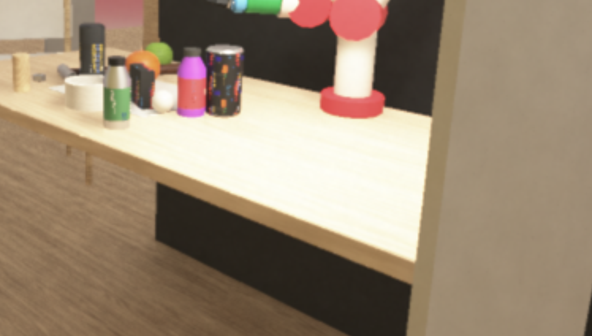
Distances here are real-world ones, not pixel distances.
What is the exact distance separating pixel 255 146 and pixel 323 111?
270 mm

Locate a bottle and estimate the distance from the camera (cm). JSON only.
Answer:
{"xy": [116, 95], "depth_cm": 111.0}

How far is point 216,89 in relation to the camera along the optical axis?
4.035 ft

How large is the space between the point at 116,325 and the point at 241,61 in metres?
0.877

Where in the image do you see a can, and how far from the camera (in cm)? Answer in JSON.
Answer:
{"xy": [92, 49], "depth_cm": 134.6}

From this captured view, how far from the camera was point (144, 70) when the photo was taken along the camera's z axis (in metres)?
1.241

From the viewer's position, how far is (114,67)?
3.620 feet

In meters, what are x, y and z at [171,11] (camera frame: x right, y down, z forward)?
(-0.360, -0.456, 1.989)

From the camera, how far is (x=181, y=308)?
188.4cm

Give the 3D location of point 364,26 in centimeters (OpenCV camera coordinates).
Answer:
(11.9, -25.1, 125.2)

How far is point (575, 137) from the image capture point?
1000 mm

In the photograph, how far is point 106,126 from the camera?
3.707 ft

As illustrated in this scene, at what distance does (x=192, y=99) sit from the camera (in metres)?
1.223

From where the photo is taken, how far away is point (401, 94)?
5.252 feet

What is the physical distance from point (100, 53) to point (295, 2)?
0.401 m

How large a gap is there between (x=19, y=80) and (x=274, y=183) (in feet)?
2.194
